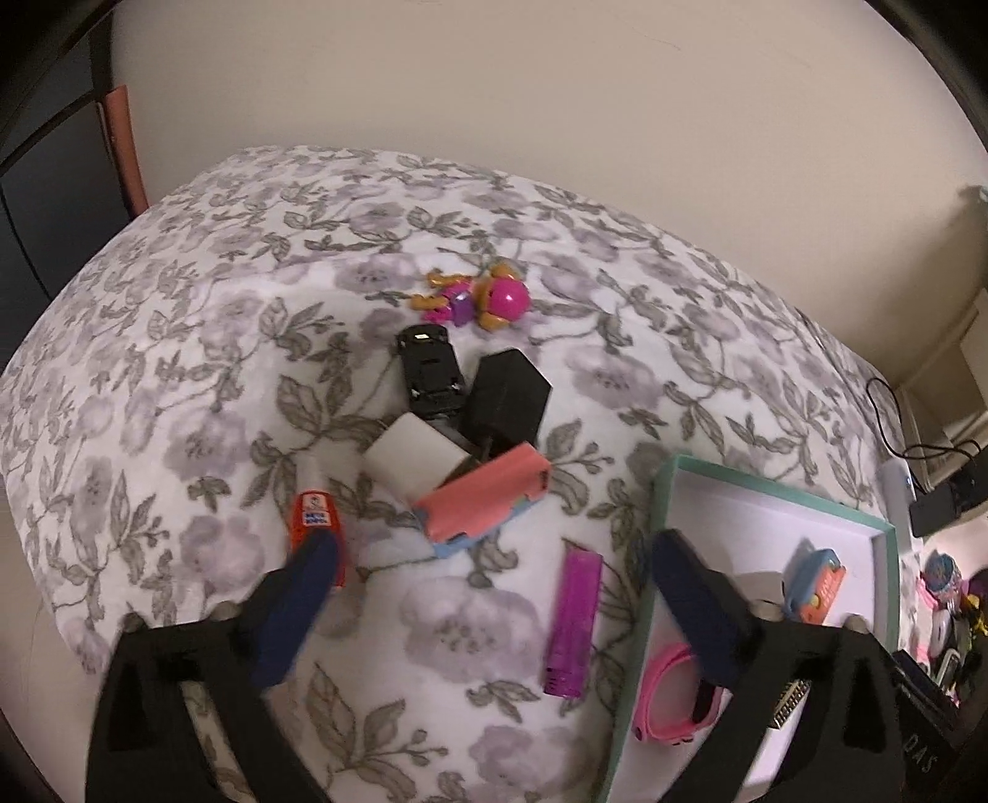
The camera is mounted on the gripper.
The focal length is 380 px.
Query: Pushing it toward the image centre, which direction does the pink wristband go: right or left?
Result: left
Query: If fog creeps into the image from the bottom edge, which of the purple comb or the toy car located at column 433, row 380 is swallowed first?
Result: the purple comb
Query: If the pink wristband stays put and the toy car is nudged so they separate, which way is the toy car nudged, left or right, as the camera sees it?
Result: left
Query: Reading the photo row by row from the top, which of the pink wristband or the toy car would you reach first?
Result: the toy car
